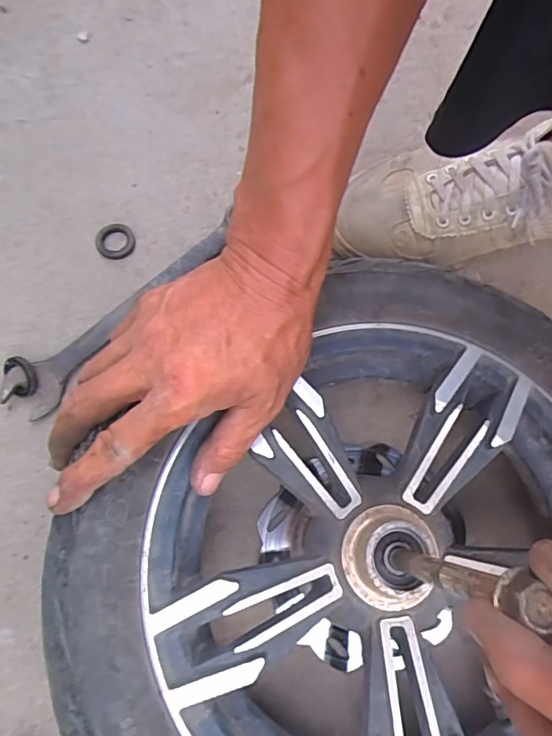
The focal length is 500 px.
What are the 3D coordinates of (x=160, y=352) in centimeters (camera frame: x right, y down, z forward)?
(-6.0, -0.8, 25.8)

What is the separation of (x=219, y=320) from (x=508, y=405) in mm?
185

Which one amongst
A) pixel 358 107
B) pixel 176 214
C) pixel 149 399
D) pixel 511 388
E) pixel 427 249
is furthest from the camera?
pixel 176 214

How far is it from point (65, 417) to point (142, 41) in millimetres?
398

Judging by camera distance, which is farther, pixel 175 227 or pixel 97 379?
pixel 175 227

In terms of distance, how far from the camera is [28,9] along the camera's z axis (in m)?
0.488

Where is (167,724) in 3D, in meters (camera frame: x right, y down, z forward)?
(-0.053, 0.174, 0.244)

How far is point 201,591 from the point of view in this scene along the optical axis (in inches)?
10.36

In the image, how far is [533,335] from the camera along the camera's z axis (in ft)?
1.043

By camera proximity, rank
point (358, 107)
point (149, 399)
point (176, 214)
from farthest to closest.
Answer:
1. point (176, 214)
2. point (149, 399)
3. point (358, 107)

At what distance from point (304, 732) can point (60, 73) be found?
57.2cm

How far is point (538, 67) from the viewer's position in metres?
0.249

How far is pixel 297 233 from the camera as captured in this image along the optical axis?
24.9 cm

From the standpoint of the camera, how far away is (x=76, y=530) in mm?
263

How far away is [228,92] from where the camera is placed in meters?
0.468

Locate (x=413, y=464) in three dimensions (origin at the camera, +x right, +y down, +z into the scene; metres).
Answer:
(0.085, 0.060, 0.309)

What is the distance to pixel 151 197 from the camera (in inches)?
16.97

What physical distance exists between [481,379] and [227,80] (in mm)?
364

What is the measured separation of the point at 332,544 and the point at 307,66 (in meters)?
0.249

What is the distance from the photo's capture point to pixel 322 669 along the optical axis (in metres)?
0.332

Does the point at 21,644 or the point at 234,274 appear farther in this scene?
the point at 21,644

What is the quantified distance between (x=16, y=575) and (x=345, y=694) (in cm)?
23.6

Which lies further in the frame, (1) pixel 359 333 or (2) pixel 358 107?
(1) pixel 359 333
